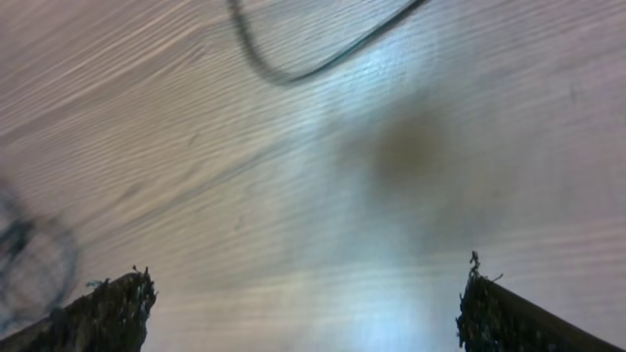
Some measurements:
point column 189, row 183 camera distance: 11.0 in.
depth at point column 309, row 325: 11.1 in.
distance between point column 461, row 279 and point column 401, row 150: 4.3 in.
lens-to-point column 232, row 55 distance: 9.6 in.
point column 519, row 319 camera range: 2.8 in.
d(point column 189, row 183, point column 232, row 55): 4.6 in.
point column 309, row 325 ↔ point column 571, row 183 distance: 9.0 in.
point column 461, row 279 range from camera: 9.5 in.
